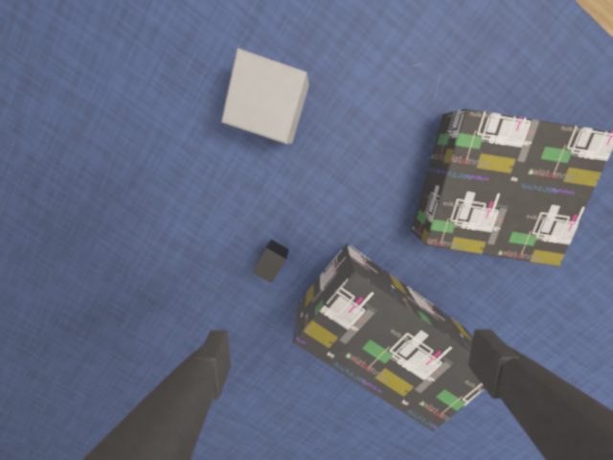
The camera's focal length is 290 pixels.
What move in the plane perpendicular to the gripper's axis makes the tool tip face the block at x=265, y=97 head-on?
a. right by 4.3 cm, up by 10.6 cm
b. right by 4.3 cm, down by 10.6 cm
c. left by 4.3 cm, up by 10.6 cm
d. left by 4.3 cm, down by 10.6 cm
c.

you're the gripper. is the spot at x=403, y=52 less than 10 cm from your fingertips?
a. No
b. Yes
a.

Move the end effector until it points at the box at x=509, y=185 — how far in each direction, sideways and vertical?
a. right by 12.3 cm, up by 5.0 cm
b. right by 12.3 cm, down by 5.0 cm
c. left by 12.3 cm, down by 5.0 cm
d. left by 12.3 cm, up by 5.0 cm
a.

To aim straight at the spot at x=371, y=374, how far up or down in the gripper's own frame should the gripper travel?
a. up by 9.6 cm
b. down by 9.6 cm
b.

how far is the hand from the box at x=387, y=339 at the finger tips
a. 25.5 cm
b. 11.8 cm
b.

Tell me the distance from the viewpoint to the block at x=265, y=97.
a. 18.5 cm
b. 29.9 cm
a.

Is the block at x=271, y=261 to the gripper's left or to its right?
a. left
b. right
a.

